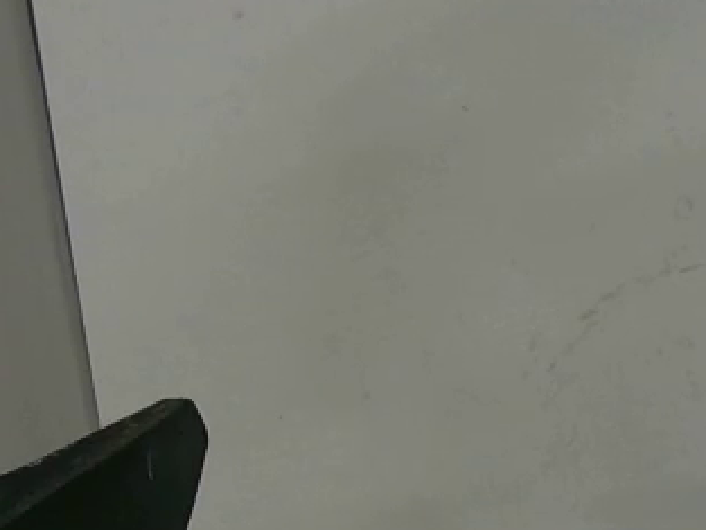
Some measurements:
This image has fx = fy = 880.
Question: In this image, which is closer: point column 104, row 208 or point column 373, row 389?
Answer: Point column 373, row 389.

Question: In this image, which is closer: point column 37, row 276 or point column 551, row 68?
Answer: Point column 551, row 68.

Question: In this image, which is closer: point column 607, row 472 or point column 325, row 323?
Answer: Point column 607, row 472.

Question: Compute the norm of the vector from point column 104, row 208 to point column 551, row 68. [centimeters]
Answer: 19 centimetres.

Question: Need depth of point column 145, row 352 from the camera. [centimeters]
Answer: 34 centimetres.

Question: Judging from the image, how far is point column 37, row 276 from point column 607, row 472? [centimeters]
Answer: 30 centimetres.

